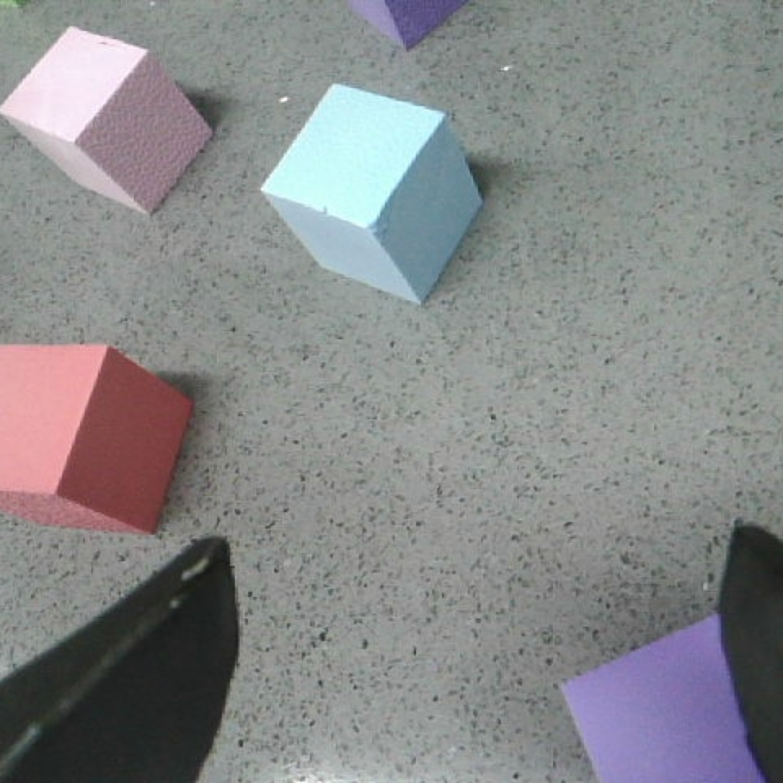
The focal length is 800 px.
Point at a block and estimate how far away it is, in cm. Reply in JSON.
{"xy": [372, 186], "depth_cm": 31.6}
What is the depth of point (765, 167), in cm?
34.8
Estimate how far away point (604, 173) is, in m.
0.368
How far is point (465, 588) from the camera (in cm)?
30.4
